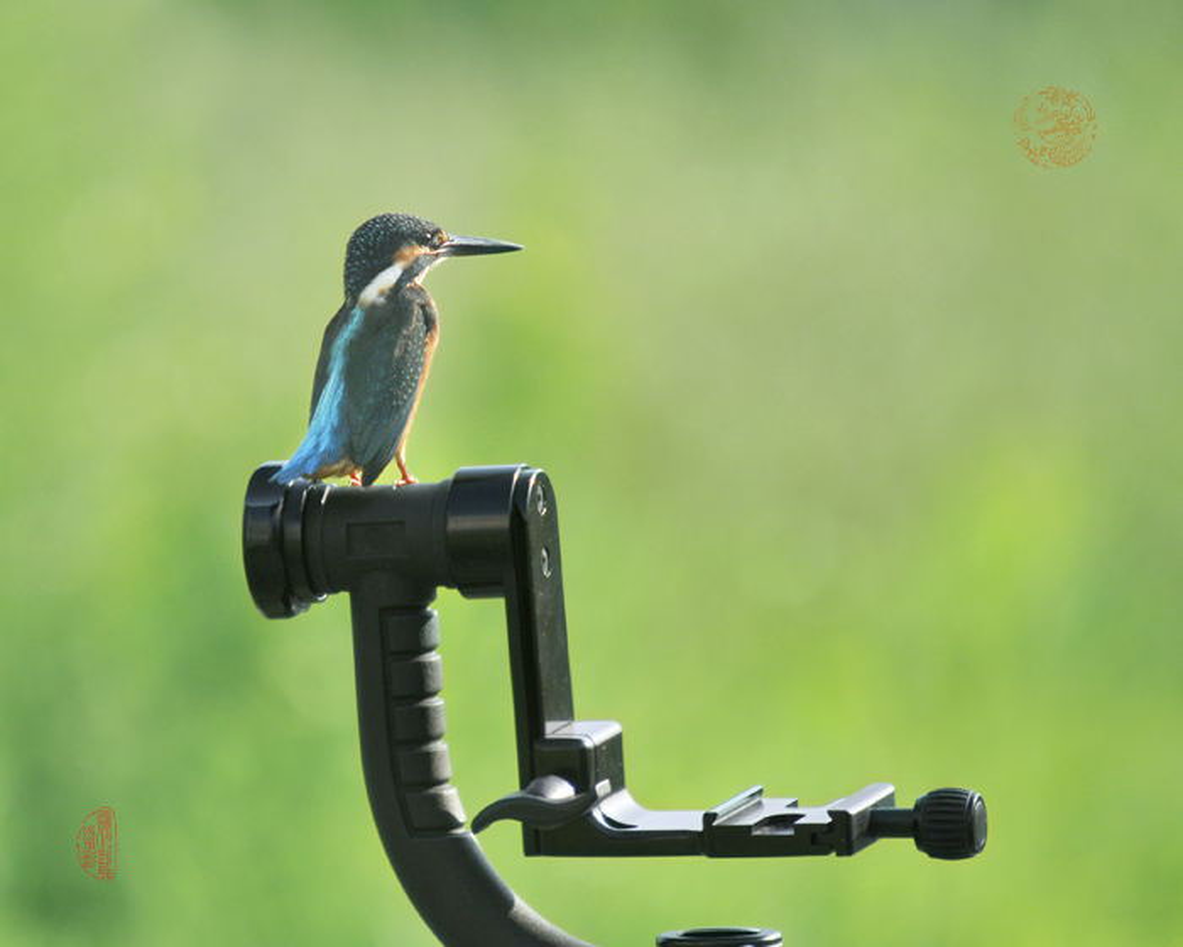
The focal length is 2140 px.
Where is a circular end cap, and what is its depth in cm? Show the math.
Pixel: (267, 547)
Edges: (259, 467), (274, 618)
Span in pixels = sqrt((274 - 259)^2 + (618 - 467)^2) = 152 px
Real span ≈ 6.3 cm
Distance from the camera = focal length * real span / span in pixels = 2140 * 6.3 / 152 = 88.7 cm
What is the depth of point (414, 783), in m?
0.887
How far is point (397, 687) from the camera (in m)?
0.887
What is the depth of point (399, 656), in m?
0.889
